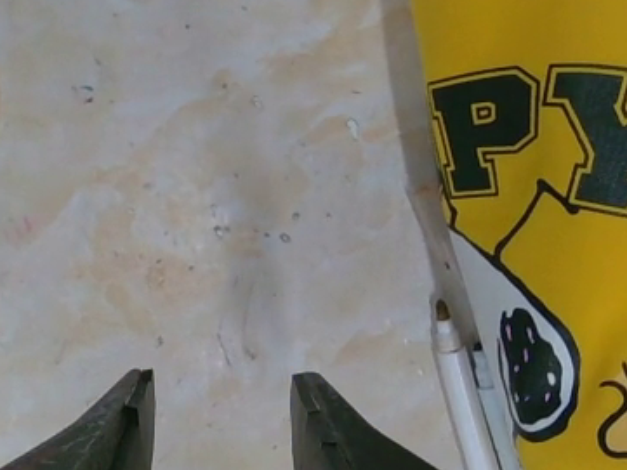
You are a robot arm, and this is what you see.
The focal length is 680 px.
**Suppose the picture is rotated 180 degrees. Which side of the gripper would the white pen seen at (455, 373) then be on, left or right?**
Left.

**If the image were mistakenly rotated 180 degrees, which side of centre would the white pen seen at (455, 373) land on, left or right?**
Left.

